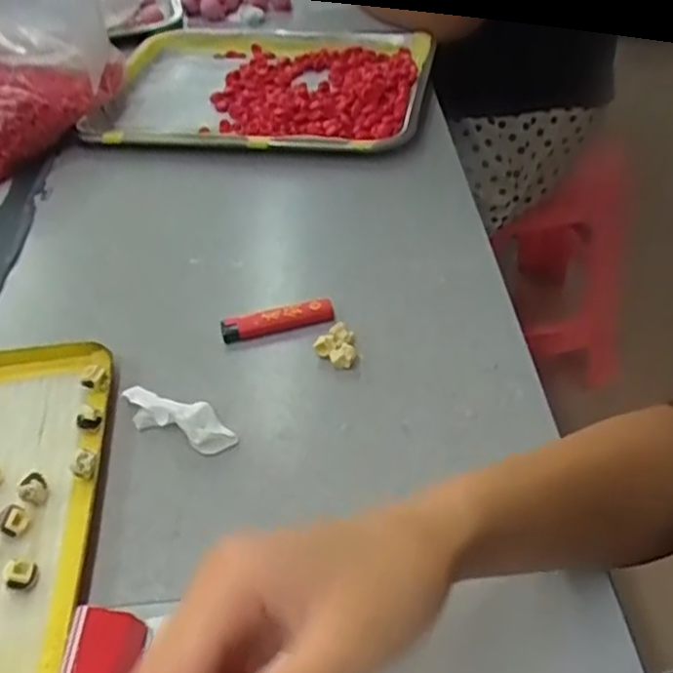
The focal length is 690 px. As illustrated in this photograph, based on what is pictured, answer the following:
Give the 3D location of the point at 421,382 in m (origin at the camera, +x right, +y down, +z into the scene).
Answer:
(0.055, 0.030, 0.444)

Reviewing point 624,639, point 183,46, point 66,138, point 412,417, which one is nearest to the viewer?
point 624,639

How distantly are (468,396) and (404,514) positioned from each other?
0.628ft

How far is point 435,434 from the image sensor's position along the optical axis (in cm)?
41.0

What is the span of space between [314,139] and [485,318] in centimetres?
25.6

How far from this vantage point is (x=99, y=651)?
31.8 cm

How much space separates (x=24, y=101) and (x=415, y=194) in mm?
367

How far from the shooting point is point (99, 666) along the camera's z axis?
31.4 centimetres

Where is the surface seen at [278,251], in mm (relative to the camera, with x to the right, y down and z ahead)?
(-46, -67, 546)

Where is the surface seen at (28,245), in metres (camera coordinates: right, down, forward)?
(-0.256, -0.076, 0.575)

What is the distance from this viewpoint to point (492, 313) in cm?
45.8

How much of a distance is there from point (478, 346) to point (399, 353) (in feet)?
0.18

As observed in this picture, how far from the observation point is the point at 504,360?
0.44 meters

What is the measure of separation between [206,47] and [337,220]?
343mm

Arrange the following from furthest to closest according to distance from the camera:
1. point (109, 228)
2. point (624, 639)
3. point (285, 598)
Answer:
point (109, 228)
point (624, 639)
point (285, 598)

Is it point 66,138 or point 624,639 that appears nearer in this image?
point 624,639

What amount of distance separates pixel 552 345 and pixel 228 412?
973 mm

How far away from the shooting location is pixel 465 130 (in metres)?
0.92

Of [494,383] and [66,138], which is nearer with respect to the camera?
[494,383]

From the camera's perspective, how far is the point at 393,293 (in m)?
0.52

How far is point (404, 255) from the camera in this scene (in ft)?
1.77

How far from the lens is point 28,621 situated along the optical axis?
13.80 inches
